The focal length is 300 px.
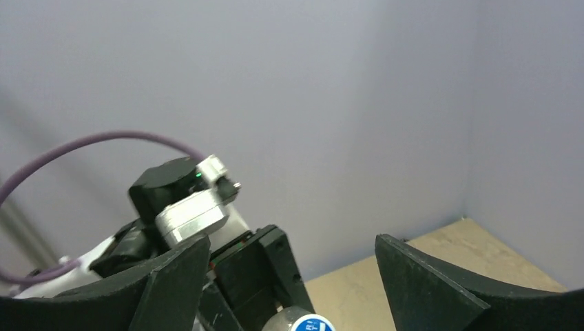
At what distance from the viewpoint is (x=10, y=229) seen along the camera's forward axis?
57.8 centimetres

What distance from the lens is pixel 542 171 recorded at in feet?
2.09

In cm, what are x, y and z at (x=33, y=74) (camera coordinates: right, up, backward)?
(-46.1, 16.4, -51.6)

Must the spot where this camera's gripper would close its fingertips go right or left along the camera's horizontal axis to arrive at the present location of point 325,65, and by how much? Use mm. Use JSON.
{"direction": "right", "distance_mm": 62}

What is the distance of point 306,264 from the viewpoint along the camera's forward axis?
83.1 centimetres

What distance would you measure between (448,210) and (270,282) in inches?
31.01

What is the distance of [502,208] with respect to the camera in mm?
766

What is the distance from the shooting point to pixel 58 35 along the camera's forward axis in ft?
1.65

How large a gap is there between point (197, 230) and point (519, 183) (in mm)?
778

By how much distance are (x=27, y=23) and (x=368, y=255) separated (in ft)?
2.97

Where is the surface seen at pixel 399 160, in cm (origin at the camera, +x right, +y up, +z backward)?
(26.6, 2.2, -77.5)

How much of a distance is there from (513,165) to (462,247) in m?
0.25

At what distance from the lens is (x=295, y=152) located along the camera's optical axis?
0.69 meters

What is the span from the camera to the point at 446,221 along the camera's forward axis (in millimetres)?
902

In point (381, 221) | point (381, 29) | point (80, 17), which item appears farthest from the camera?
point (381, 221)

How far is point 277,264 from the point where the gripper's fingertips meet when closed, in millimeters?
105

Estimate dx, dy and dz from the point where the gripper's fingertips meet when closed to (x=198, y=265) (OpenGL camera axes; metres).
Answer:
(-0.039, -0.005, 0.022)

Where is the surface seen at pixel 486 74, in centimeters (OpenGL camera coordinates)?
(44.9, 22.3, -70.2)

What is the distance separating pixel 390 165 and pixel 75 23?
2.351 ft

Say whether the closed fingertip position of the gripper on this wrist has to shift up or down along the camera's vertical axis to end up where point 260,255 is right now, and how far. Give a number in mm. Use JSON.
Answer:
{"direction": "down", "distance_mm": 37}

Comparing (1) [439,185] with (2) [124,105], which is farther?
(1) [439,185]

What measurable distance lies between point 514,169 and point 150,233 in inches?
30.65

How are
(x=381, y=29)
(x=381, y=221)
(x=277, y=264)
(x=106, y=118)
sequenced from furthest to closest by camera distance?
(x=381, y=221)
(x=381, y=29)
(x=106, y=118)
(x=277, y=264)

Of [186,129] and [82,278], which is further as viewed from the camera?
[186,129]

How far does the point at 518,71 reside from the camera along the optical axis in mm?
630

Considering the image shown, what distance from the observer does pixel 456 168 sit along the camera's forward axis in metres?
0.83
